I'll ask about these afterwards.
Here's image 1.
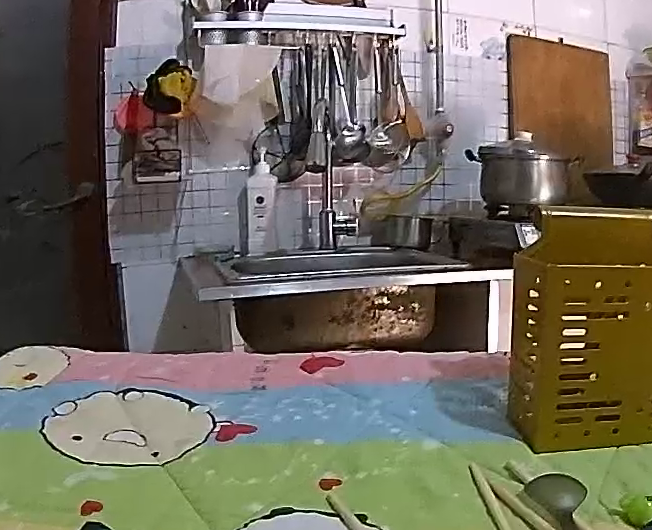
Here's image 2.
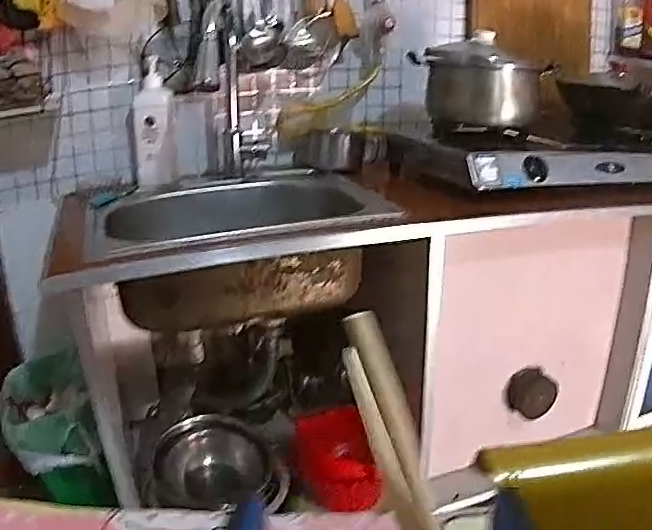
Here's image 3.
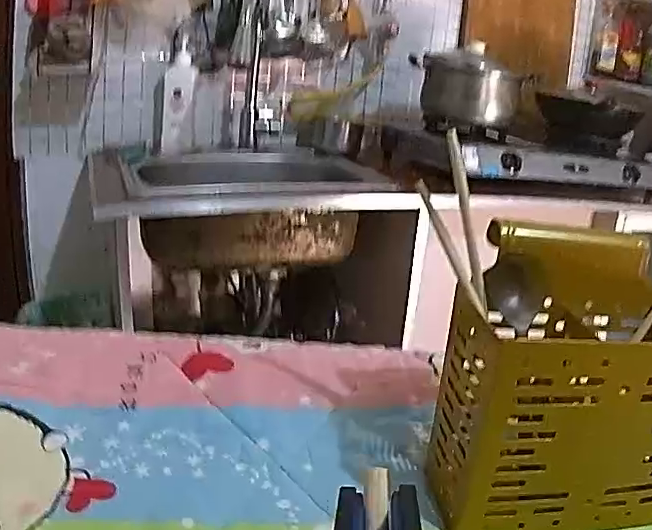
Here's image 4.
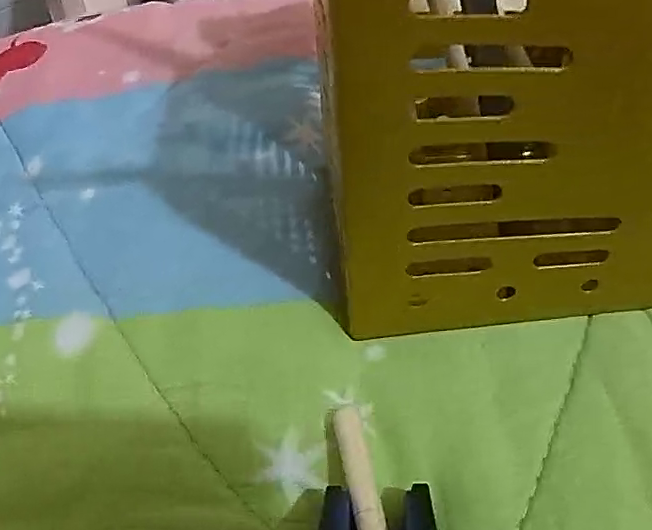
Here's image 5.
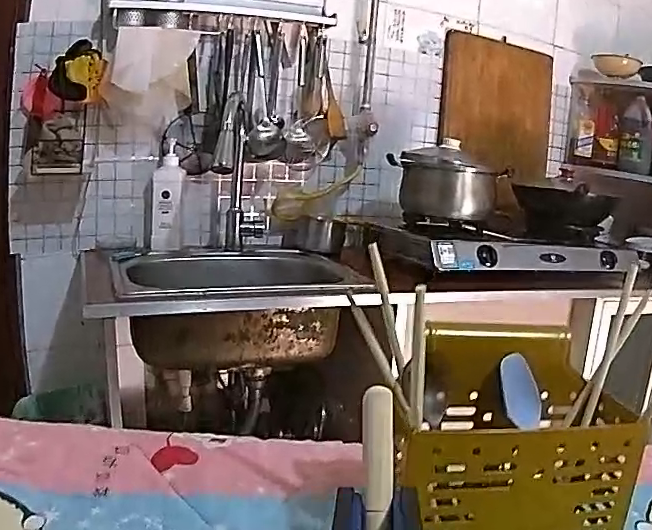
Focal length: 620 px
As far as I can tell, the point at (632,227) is 2.22 m from the camera.
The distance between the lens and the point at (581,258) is 1.52 m.
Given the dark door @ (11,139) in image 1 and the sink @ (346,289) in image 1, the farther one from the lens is the dark door.
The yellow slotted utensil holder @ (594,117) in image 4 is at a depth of 0.11 m.
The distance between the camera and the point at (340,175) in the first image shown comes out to 1.73 m.
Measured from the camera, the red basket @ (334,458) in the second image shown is 1.19 m away.
